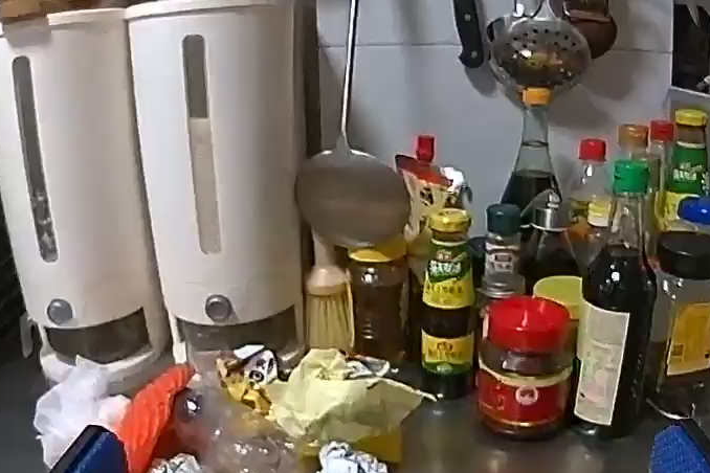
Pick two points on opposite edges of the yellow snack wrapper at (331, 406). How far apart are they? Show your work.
Actual size ≈ 9.5 cm
Opposite edges: (280, 381), (389, 434)
Size in the image = sqrt((389 - 280)^2 + (434 - 381)^2) = 121 px
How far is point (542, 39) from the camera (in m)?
0.676
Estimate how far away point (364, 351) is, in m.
0.679
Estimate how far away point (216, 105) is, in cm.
55.7
